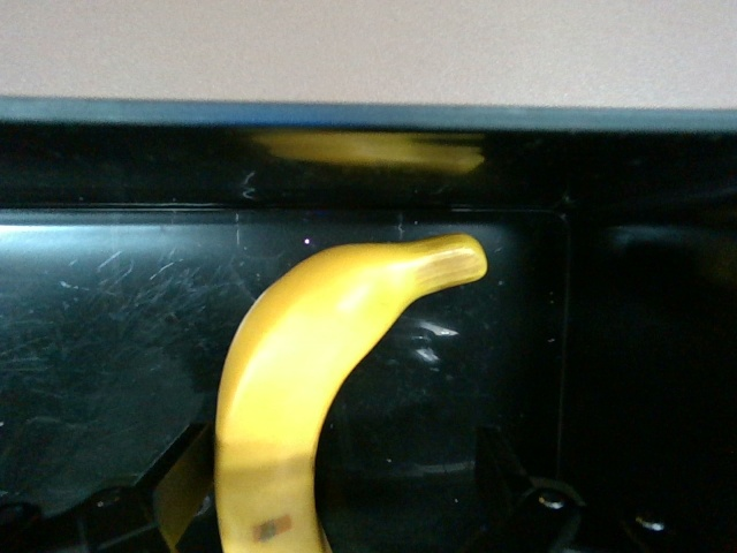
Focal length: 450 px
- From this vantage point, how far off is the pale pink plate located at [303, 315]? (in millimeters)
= no pale pink plate in view
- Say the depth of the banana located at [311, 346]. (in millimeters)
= 133
